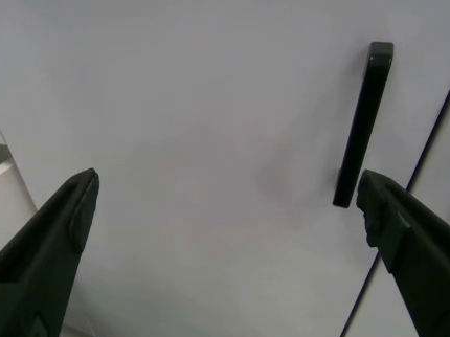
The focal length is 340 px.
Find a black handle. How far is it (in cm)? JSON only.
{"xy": [381, 48], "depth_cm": 18.0}
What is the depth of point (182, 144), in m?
0.28
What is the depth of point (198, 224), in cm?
33.2
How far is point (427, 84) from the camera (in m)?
0.18
